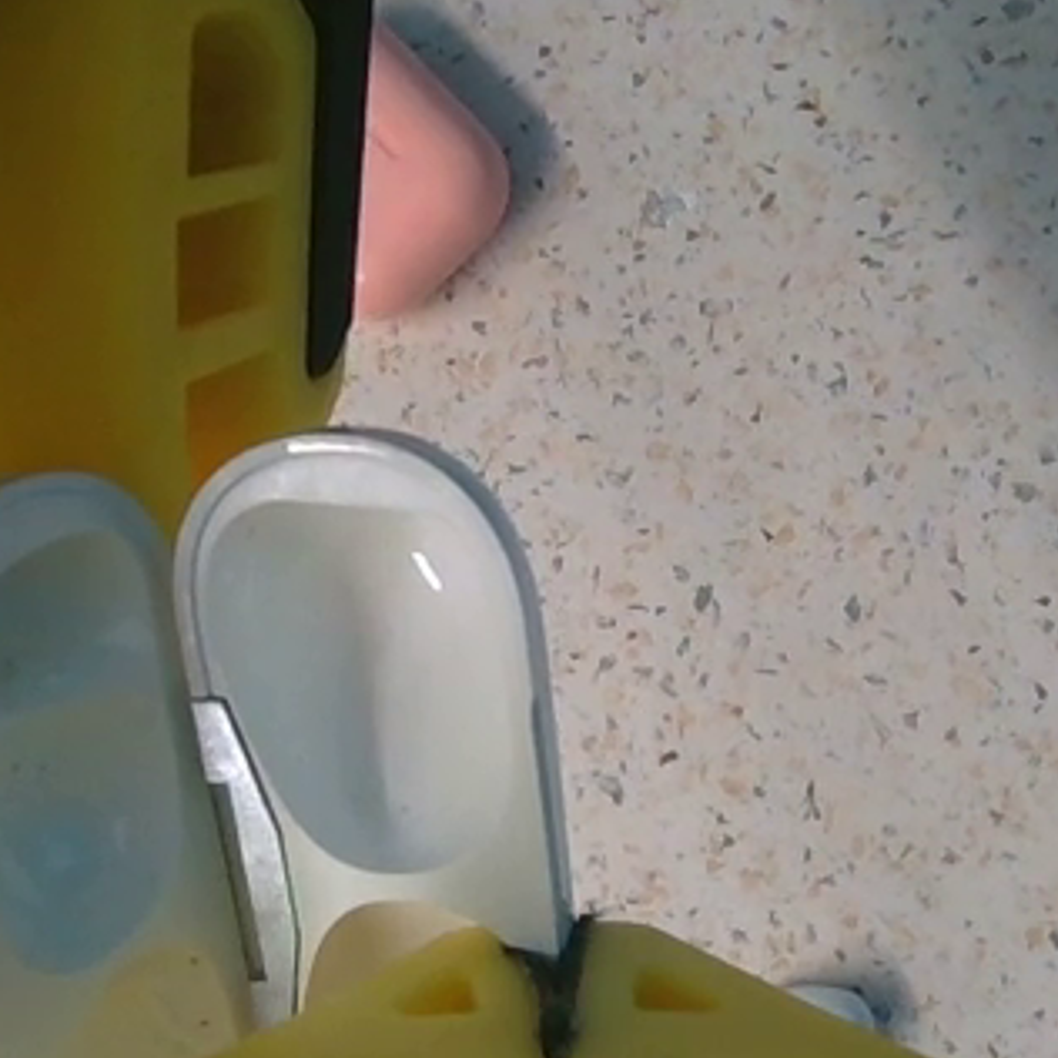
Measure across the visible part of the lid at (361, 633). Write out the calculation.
Actual size: about 3.0 cm
Edges: (324, 434), (411, 899)
Apparent size = sqrt((411 - 324)^2 + (899 - 434)^2) = 473 px
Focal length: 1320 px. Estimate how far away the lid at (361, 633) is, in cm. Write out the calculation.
Depth = focal length * actual size / apparent size = 1320 * 3.0 / 473 = 8.4 cm
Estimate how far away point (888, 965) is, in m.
0.224
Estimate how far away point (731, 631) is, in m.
0.236
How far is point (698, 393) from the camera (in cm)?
24.1
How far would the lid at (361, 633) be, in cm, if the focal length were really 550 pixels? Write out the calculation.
Depth = focal length * actual size / apparent size = 550 * 3.0 / 473 = 3.5 cm
